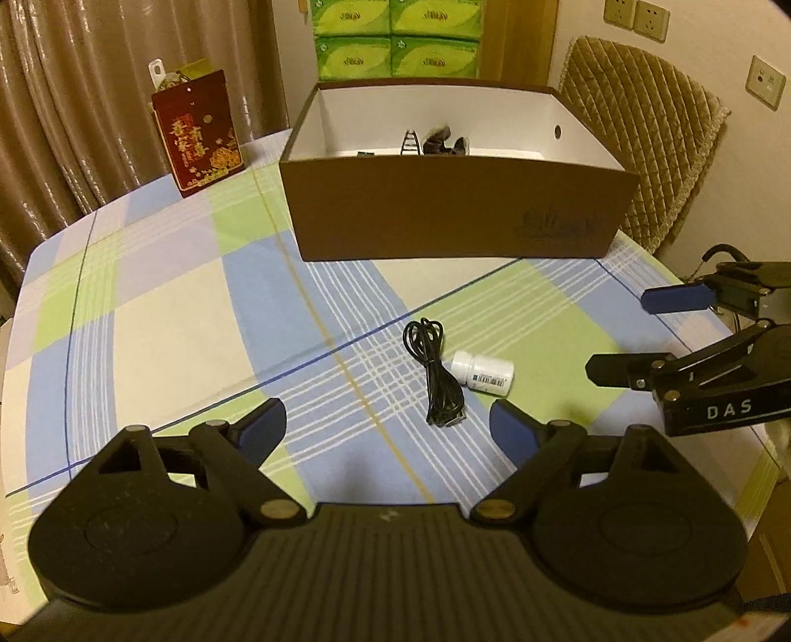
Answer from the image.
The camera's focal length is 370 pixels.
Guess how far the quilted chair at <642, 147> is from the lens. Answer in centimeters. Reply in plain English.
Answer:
The camera is separated from the quilted chair at <642, 147> by 61.6 centimeters.
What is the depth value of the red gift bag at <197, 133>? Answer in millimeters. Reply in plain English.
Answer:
The distance between the lens and the red gift bag at <197, 133> is 399 millimeters.
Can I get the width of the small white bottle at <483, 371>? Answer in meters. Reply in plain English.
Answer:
The span of the small white bottle at <483, 371> from edge to edge is 0.026 meters.
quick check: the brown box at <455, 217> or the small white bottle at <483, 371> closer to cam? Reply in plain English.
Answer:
Checking the brown box at <455, 217> against the small white bottle at <483, 371>, the one with less depth is the small white bottle.
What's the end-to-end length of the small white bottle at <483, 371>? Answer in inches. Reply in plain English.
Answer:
The span of the small white bottle at <483, 371> along its longest direction is 1.9 inches.
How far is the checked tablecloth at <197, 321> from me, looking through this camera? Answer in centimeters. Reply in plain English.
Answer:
From the viewpoint of this photo, the checked tablecloth at <197, 321> is 32.4 centimeters away.
